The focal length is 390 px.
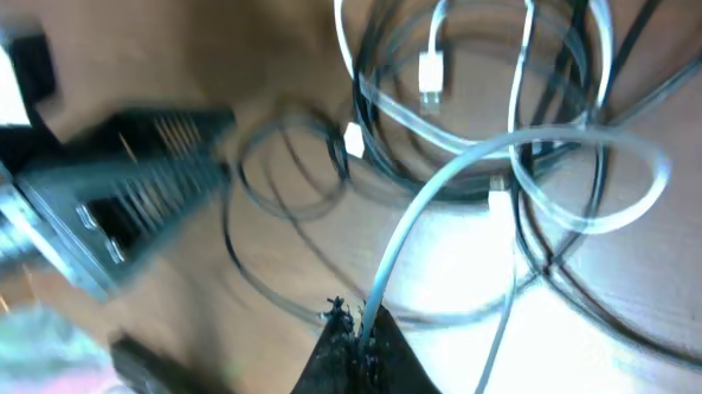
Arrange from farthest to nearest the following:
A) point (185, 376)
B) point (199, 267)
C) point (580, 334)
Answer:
1. point (185, 376)
2. point (199, 267)
3. point (580, 334)

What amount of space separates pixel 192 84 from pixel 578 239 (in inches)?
13.04

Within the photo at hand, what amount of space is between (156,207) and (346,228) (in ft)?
0.468

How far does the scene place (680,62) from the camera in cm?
17.1

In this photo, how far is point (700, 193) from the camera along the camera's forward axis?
0.580ft

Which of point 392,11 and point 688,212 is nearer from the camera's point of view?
point 688,212

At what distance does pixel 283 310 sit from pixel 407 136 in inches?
8.09

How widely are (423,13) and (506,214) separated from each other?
0.421 ft

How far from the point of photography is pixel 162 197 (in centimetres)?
18.4

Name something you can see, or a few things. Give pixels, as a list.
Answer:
- white cable [404,231]

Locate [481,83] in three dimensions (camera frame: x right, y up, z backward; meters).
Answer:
(0.074, 0.064, -0.218)

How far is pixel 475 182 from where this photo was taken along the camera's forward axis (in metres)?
0.232

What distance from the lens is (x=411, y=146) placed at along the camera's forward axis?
0.818 ft

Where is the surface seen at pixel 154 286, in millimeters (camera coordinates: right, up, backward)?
(-248, -114, -481)

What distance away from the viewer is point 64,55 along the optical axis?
469 mm

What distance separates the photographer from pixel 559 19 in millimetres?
191

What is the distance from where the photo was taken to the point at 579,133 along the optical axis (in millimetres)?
197

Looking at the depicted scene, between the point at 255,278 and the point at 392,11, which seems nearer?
the point at 392,11
